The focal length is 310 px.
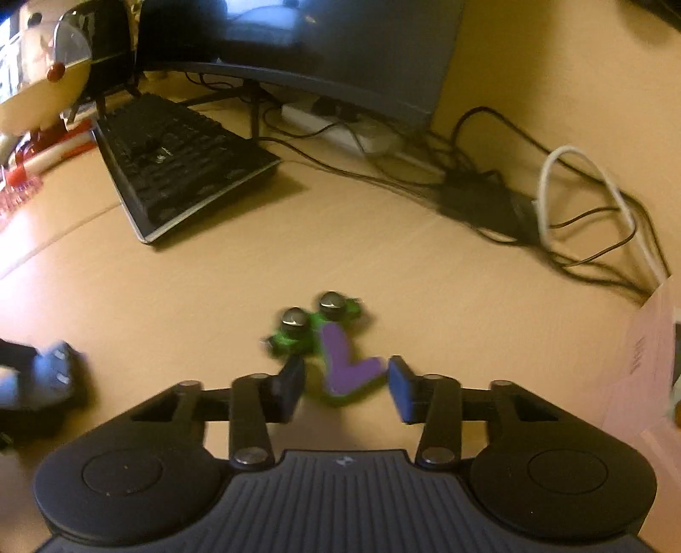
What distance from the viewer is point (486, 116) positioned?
29.4cm

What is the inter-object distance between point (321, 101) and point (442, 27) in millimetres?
260

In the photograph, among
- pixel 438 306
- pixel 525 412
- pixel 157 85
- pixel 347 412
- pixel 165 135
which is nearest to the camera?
pixel 525 412

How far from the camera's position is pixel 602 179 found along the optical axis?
0.231 metres

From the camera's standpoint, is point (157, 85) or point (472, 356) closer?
point (472, 356)

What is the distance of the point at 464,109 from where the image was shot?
0.307m

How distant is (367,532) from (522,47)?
379 mm

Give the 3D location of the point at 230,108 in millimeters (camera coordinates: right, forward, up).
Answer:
(-194, 460, 300)

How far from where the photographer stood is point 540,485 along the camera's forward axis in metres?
0.043

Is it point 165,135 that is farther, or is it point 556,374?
point 165,135

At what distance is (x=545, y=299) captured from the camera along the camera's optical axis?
0.234 meters

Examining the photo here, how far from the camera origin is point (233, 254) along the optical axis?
0.229 m

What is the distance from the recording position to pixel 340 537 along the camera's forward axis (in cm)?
3.8

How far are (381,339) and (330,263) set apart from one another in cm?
7.1

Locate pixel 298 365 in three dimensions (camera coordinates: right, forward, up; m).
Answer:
(-0.017, 0.115, -0.030)

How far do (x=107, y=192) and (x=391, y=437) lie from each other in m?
0.364

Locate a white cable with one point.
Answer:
(543, 198)

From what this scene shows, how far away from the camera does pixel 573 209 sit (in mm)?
274
